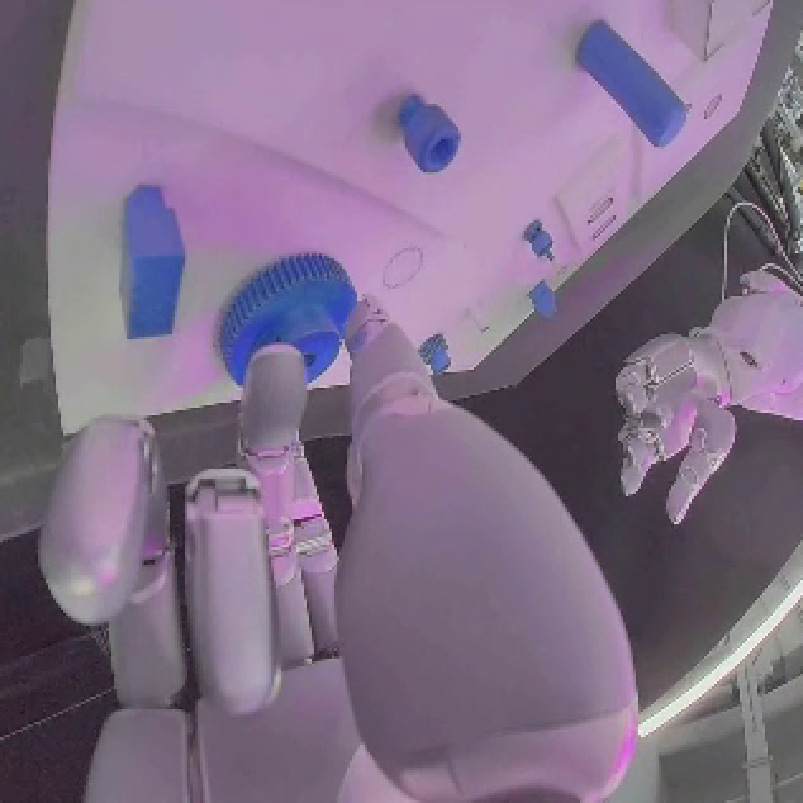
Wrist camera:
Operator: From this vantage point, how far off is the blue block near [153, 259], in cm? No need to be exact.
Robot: The blue block near [153, 259] sits about 6 cm away.
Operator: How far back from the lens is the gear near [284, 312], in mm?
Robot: Estimated at 118 mm.
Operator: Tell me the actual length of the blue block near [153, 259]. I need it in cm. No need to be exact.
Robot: About 3 cm.
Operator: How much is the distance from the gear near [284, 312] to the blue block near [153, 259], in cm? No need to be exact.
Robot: ~6 cm
